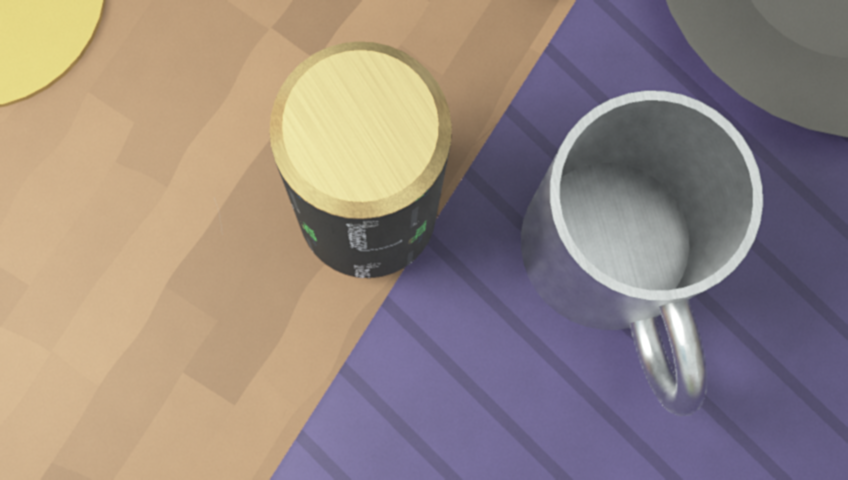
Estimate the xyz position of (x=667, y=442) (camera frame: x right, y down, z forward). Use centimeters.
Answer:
(9.3, 7.7, 50.1)

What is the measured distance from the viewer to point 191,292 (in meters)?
0.505

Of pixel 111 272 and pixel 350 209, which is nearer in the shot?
pixel 350 209

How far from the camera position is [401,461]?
497 mm

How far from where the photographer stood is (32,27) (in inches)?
20.33

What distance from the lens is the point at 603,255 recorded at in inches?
20.00

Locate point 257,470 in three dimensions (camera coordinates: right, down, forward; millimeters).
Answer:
(-62, 86, 494)

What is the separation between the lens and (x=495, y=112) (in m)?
0.520

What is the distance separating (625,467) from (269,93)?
0.200 m

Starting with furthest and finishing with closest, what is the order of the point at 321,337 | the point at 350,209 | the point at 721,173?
the point at 321,337, the point at 721,173, the point at 350,209

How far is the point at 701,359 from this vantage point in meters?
0.425

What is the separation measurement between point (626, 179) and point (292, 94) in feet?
0.583

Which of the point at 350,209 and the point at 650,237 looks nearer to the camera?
the point at 350,209

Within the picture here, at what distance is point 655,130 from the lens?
460 millimetres

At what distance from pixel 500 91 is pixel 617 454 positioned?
0.148 m

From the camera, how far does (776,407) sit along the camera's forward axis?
0.504m

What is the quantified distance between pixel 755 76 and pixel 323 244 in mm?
186
